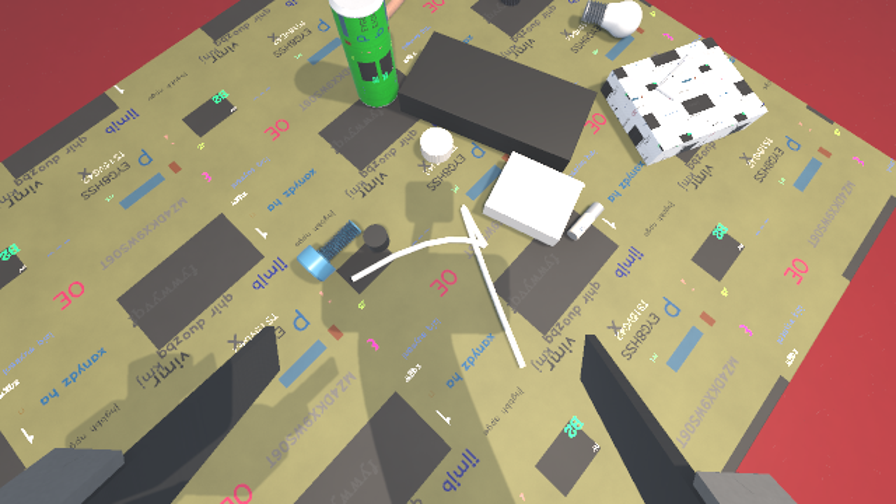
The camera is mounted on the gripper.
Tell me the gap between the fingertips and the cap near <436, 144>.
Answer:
About 0.342 m.
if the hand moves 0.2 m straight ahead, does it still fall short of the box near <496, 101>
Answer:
Yes.
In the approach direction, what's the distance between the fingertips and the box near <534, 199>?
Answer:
About 0.293 m.
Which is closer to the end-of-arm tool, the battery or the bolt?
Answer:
The bolt.
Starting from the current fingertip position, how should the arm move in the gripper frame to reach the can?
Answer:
Left: 0.087 m, up: 0.168 m and forward: 0.300 m.
